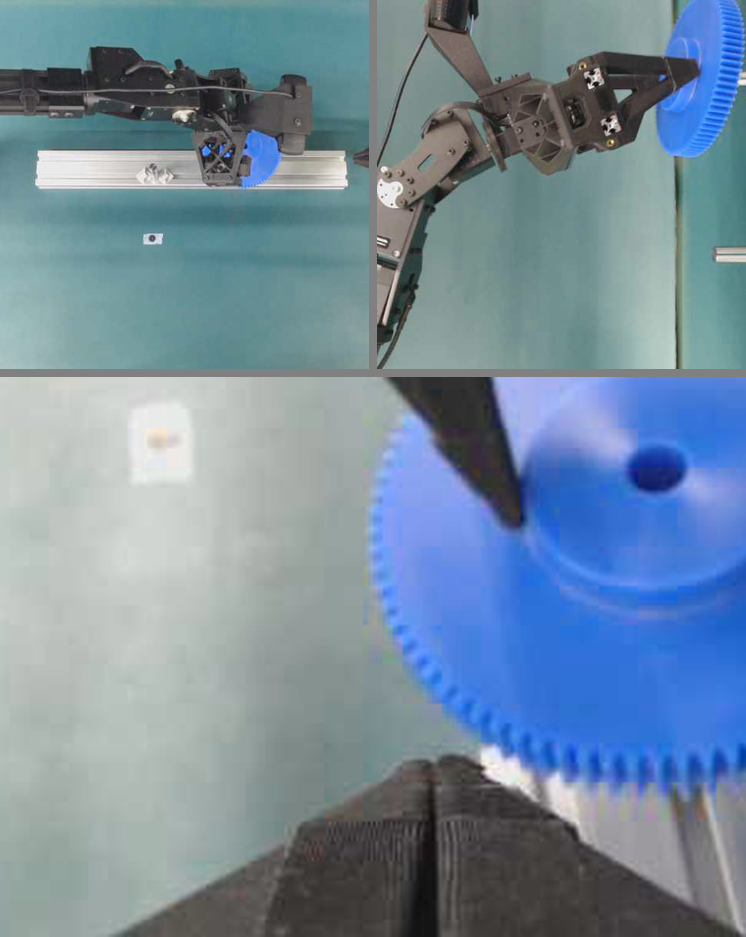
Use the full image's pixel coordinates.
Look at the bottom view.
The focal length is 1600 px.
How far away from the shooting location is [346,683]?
417mm

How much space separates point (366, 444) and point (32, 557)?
10.0 centimetres

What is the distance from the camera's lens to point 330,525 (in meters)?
0.45

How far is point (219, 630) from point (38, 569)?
0.196 ft

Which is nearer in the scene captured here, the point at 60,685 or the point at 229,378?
the point at 60,685

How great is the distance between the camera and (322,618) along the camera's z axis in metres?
0.43

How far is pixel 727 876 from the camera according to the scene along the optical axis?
0.35 m

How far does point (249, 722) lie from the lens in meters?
0.41

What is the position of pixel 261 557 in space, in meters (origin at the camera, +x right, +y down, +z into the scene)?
(-0.031, -0.027, 0.447)

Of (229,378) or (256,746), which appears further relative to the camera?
(229,378)

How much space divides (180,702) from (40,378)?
0.451 ft

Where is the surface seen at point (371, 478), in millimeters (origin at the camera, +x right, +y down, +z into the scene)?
(0, -50, 459)

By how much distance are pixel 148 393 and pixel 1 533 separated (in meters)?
0.06

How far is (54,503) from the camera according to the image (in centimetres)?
47.0

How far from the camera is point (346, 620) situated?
42.9 cm

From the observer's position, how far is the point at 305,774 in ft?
1.32

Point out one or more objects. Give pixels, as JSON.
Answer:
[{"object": "gear", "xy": [678, 643]}]
